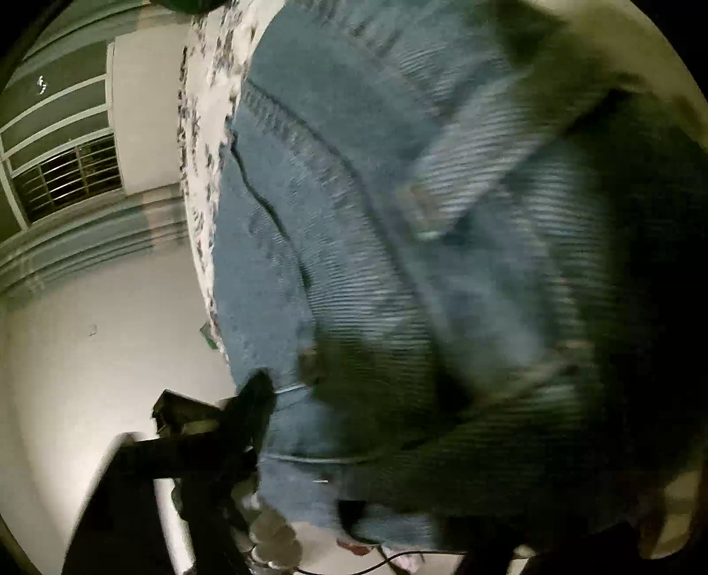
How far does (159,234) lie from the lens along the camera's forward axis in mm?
1982

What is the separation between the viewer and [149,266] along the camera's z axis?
1870 millimetres

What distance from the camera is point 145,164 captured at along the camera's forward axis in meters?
1.41

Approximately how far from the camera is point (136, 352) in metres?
1.62

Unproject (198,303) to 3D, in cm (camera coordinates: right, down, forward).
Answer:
(-125.7, 2.3, 200.2)

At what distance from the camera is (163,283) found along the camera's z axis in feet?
6.23

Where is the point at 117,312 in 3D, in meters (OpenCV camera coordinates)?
(-1.918, 0.102, 1.618)

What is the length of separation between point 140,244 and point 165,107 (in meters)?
1.27

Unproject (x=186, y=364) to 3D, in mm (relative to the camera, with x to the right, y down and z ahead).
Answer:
(-1281, 497, 1801)

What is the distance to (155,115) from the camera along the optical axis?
43.41 inches

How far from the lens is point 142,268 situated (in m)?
1.83

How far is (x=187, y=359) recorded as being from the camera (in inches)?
71.52

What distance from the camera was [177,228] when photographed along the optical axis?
2.08 metres

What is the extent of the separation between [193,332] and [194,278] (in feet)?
1.52
